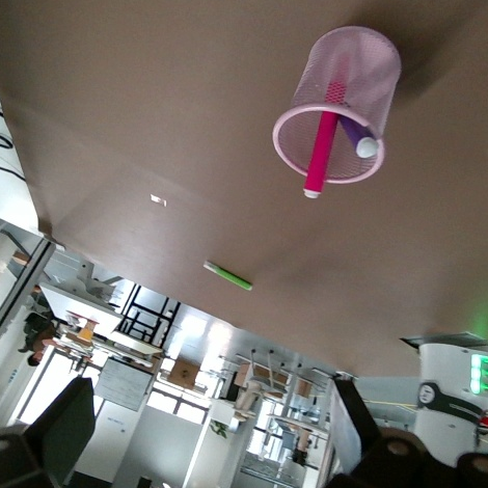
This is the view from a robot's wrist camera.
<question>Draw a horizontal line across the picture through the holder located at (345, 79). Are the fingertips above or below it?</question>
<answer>below</answer>
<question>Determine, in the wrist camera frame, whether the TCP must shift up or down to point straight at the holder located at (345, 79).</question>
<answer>up</answer>
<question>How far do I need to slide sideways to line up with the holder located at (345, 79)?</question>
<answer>9.3 cm right</answer>
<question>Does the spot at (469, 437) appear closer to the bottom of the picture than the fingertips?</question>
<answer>yes</answer>
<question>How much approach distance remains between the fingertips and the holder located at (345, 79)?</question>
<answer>17.5 cm</answer>
